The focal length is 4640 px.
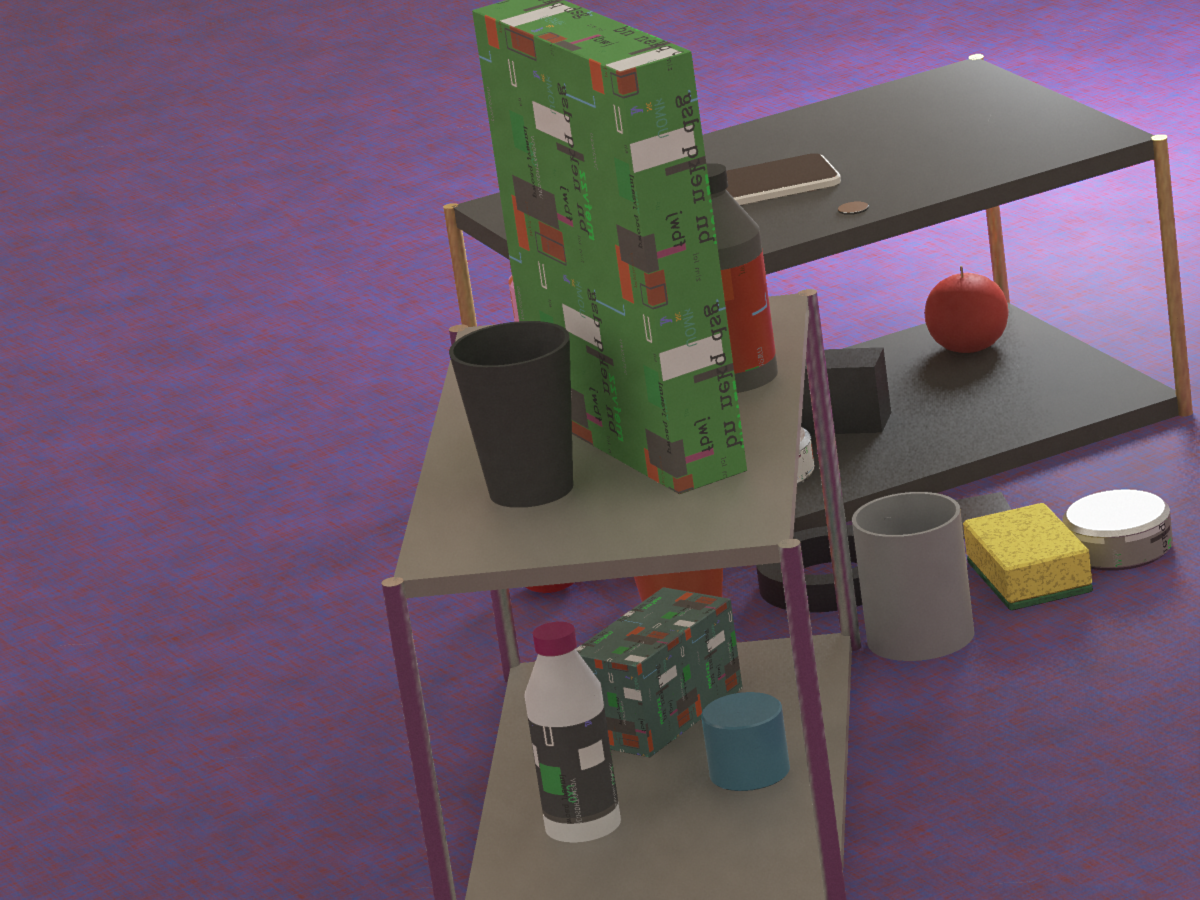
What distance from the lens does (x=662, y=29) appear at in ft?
16.824

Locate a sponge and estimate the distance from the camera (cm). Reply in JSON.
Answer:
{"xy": [1027, 556], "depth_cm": 360.6}

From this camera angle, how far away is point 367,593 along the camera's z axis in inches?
149.79

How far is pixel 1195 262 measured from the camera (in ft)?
13.932

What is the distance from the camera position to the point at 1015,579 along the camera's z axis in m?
3.596

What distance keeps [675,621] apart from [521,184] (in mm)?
406

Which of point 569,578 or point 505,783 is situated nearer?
point 569,578

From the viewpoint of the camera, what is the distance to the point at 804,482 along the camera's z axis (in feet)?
12.633

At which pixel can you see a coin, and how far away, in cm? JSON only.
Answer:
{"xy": [853, 208], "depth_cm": 376.3}

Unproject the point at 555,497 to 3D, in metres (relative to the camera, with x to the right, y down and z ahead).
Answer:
(-0.030, 0.032, 3.166)

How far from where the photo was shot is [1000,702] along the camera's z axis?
3.459 m

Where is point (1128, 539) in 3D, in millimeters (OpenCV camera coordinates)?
(414, 70, 3634)

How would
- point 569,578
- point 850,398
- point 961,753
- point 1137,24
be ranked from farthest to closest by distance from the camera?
point 1137,24 > point 850,398 > point 961,753 > point 569,578

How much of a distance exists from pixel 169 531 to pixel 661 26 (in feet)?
4.420

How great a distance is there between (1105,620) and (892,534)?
177mm

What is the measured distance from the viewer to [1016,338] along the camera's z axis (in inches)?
160.82

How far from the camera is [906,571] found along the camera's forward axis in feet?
11.539

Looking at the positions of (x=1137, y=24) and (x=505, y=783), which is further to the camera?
(x=1137, y=24)

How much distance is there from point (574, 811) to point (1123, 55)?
5.761ft
